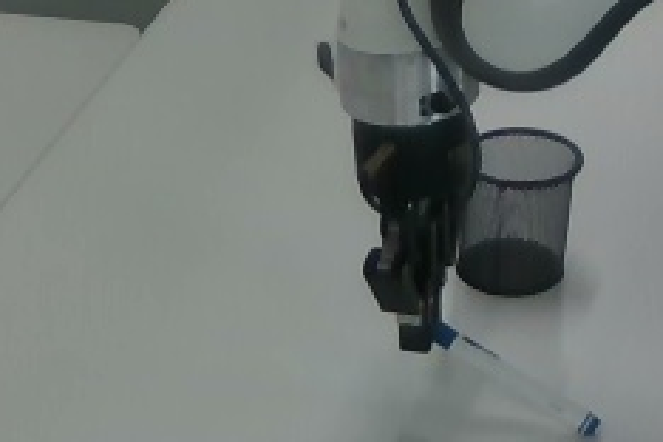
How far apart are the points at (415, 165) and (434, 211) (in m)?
0.064
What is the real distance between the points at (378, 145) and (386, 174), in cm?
1.9
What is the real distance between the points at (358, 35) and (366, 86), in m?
0.032
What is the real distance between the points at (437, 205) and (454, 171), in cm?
5.1
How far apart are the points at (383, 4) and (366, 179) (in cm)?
12.4
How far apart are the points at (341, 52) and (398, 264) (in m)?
0.138
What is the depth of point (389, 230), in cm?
111.2
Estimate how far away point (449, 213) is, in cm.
113.9
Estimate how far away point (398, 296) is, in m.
1.121
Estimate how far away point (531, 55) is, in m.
0.922
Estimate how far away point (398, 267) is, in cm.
109.7
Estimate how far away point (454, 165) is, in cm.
109.0
